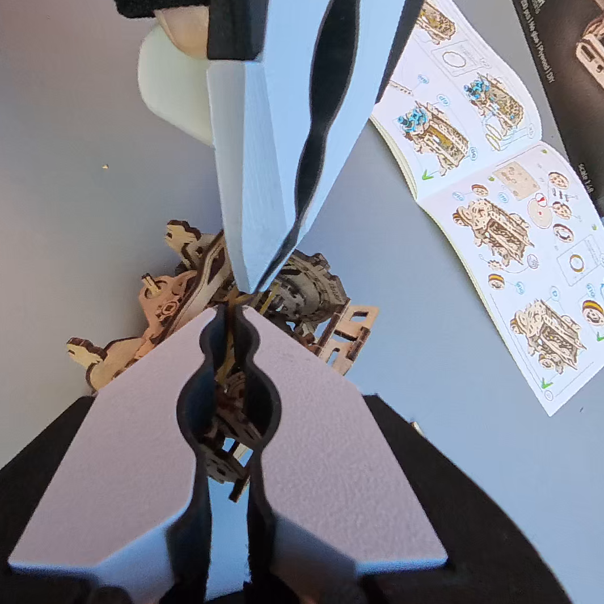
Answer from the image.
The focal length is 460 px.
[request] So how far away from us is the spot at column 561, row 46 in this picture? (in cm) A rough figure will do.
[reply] 40 centimetres
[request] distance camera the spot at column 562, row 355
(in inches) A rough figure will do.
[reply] 13 inches
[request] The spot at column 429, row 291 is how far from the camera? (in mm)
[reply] 285 millimetres
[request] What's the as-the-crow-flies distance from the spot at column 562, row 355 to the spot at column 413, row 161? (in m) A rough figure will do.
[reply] 0.15 metres
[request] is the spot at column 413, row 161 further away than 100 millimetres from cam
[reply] Yes
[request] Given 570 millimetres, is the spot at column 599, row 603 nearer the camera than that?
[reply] Yes
